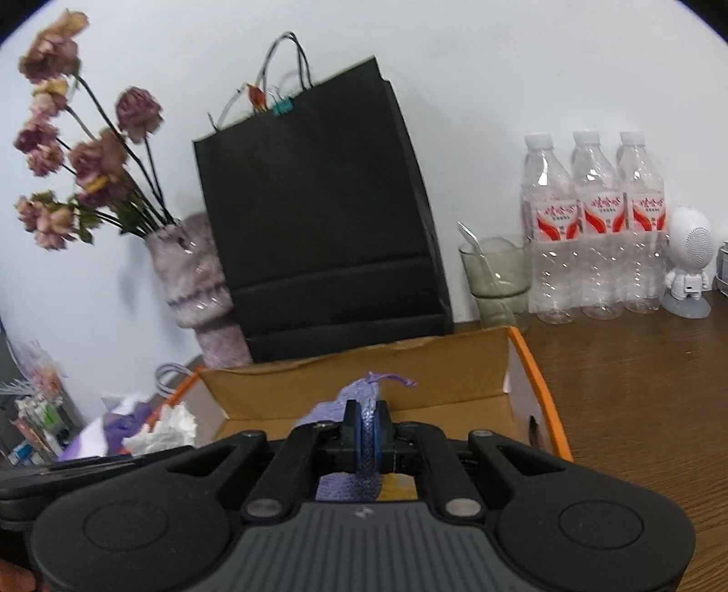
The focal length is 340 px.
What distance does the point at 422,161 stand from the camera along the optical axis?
0.379 meters

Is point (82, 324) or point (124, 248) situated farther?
point (82, 324)

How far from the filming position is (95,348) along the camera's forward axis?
814 mm

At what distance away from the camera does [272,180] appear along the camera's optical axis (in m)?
0.333

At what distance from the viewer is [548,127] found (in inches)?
12.23

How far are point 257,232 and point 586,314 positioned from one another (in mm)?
416

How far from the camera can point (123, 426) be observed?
0.265 m

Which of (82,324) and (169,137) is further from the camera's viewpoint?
(82,324)

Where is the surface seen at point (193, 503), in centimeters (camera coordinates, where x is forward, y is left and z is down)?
(5.2, 3.3, 3.4)

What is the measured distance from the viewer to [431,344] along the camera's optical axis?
281mm

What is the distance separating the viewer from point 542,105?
0.982ft

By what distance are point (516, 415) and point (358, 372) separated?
14.5cm

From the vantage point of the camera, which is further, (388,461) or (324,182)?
(324,182)

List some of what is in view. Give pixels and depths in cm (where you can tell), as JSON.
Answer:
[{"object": "white wad", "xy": [169, 430]}, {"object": "purple cloth", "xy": [360, 391]}, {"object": "white figurine", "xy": [687, 264]}, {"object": "spoon", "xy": [470, 237], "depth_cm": 40.6}]

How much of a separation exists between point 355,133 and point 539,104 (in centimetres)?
23.3

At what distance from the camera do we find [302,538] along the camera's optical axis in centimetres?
4.7

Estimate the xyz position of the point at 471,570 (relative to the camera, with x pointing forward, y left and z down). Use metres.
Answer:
(0.039, -0.015, 0.036)

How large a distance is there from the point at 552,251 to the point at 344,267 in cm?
23.4
